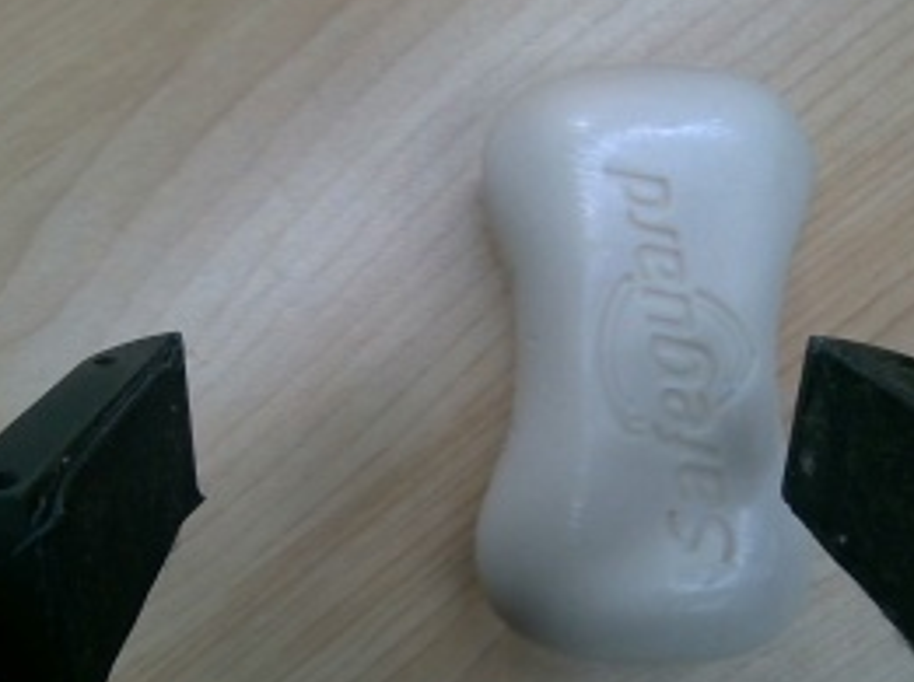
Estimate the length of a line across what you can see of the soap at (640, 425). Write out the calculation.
Actual span ≈ 8.7 cm
Edge pixels: (637, 659), (647, 68)
Span in the image = √((647 - 637)² + (659 - 68)²) = 591 px
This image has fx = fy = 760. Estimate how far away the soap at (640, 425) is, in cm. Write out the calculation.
Distance = focal length × actual span / span in the image = 760 × 8.7 / 591 = 11.2 cm
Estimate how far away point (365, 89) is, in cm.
13.9
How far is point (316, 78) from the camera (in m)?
0.140
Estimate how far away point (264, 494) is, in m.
0.140
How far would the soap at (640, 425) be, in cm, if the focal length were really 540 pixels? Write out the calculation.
Distance = focal length × actual span / span in the image = 540 × 8.7 / 591 = 7.9 cm
